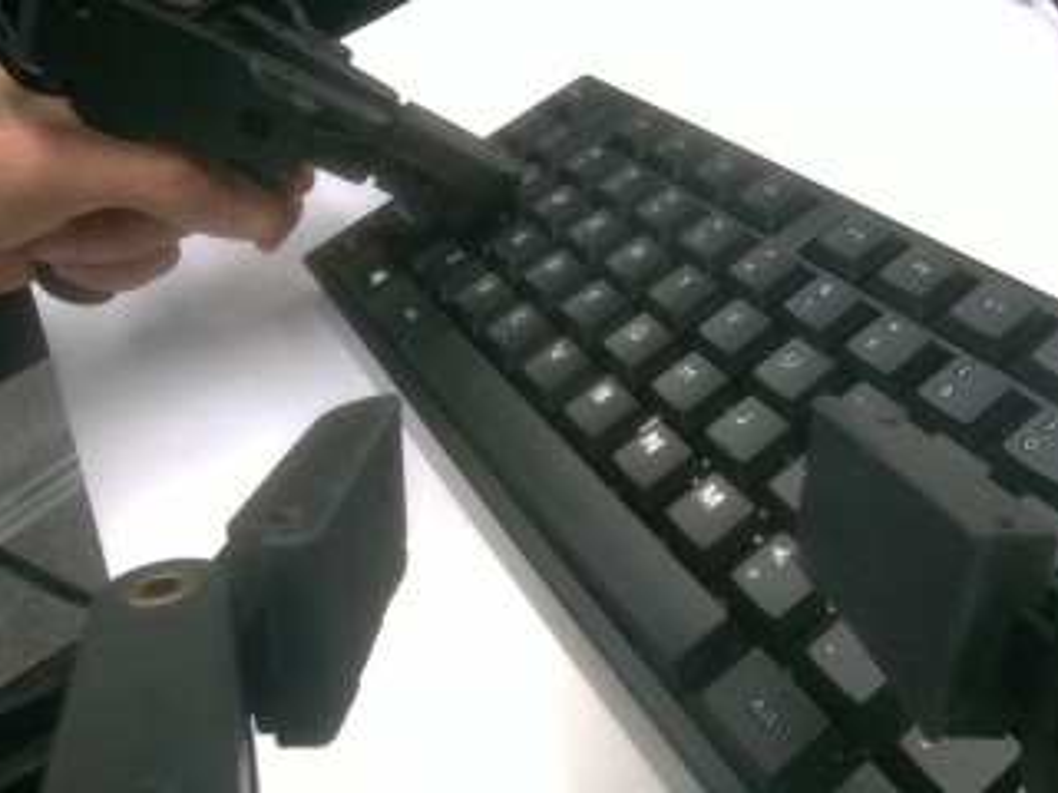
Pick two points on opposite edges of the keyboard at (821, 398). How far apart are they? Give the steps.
Actual size ≈ 12.6 cm
Opposite edges: (560, 600), (989, 269)
Size in pixels = √((989 − 560)² + (600 − 269)²) = 542 px
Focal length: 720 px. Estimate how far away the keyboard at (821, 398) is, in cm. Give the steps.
Depth = focal length × actual size / size in pixels = 720 × 12.6 / 542 = 16.7 cm
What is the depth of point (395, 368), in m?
0.207
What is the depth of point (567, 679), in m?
0.155
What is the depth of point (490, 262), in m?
0.219
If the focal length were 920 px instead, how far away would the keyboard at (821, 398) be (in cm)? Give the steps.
Depth = focal length × actual size / size in pixels = 920 × 12.6 / 542 = 21.4 cm
